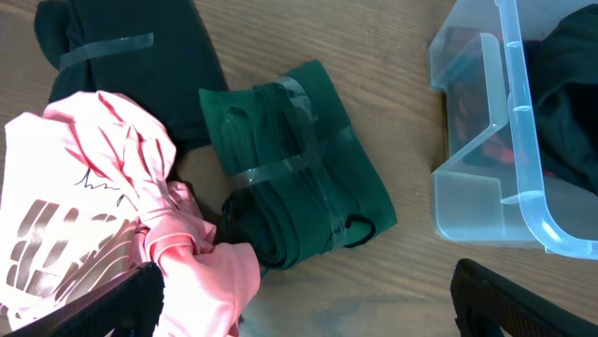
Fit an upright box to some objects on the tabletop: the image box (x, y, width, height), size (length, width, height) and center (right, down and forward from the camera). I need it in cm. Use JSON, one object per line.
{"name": "dark green folded cloth", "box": [200, 61, 197, 209], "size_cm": [16.8, 13.7, 5.9], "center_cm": [-0.8, -0.4, 26.7]}

